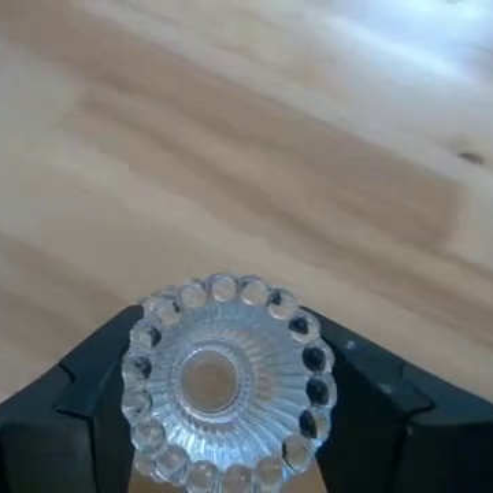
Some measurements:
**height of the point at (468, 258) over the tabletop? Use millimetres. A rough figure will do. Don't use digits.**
zero millimetres

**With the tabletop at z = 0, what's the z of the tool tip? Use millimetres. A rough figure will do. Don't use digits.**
sixty-eight millimetres

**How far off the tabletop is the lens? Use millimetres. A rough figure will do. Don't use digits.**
one hundred seventy-seven millimetres

